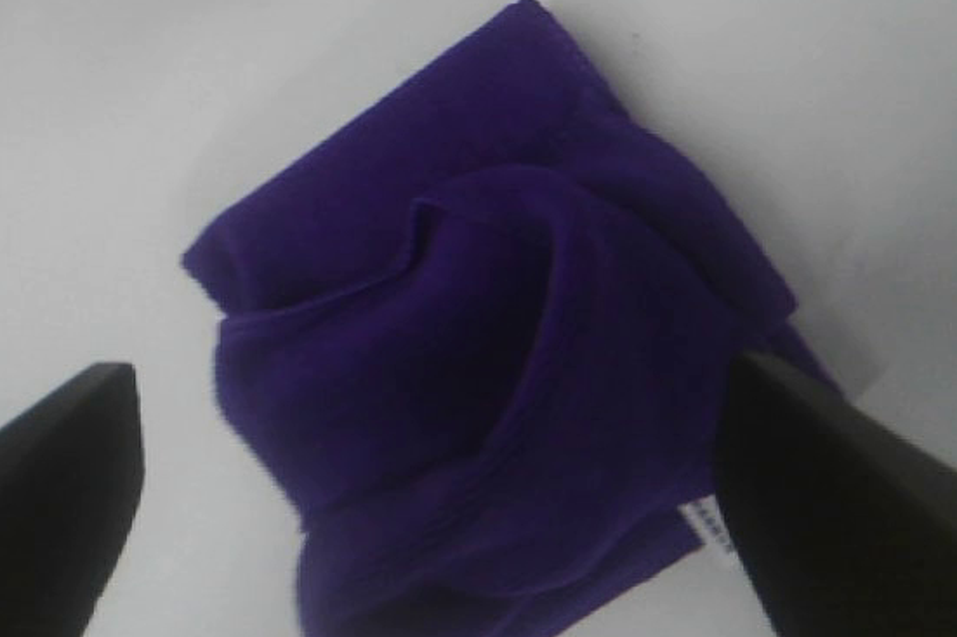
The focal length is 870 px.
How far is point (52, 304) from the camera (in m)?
0.255
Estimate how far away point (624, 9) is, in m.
0.224
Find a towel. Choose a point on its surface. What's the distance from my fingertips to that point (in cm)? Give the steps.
Where the fingertips would meet: pixel (425, 421), depth ≈ 12.0 cm
Towel: pixel (494, 384), depth ≈ 19.9 cm
Ahead = object depth - fingertip depth = 19.9 - 12.0 = 7.9 cm
Right of the fingertips ≈ 1.6 cm
Down from the fingertips ≈ 1.2 cm
Straight-line distance = √(ahead² + right² + down²) = √(7.9² + 1.6² + 1.2²) = 8.1 cm
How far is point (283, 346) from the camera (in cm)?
20.6
